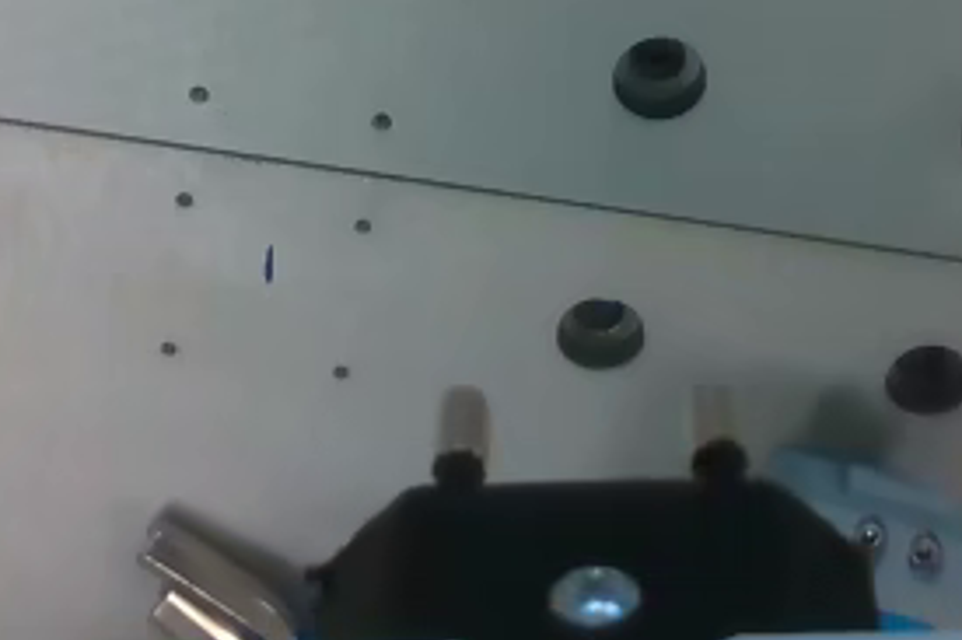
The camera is 0.368 m above the table.
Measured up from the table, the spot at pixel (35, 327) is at 0.000 m.
